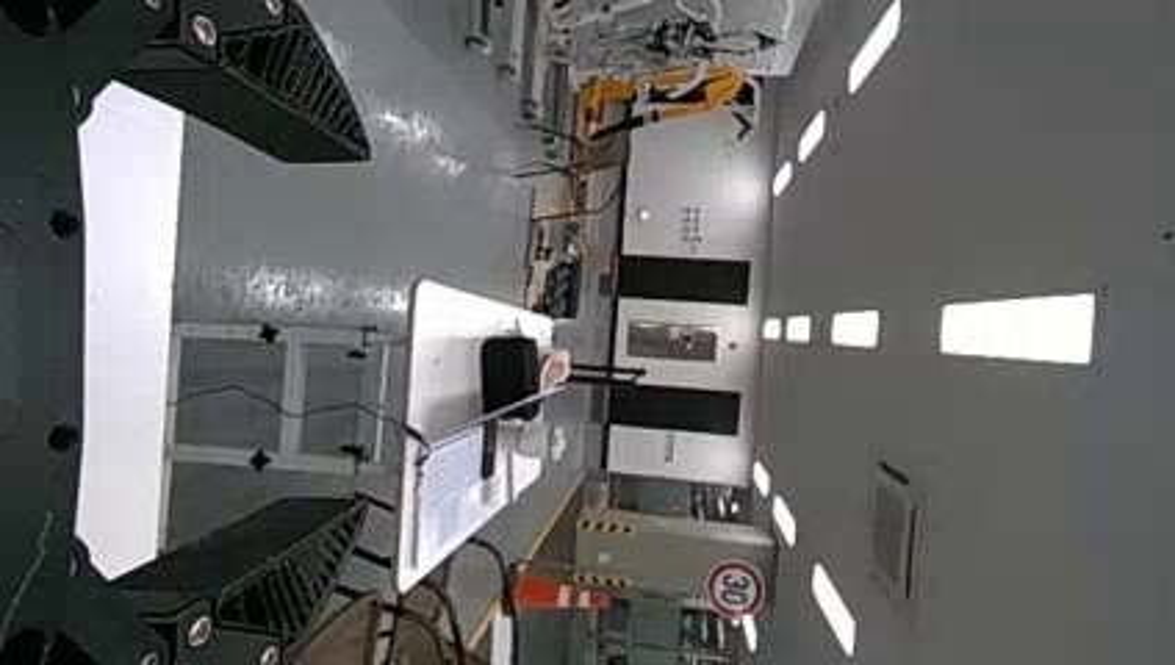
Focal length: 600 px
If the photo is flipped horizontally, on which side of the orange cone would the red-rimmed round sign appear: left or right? left
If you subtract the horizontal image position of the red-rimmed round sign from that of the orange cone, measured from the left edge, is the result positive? no
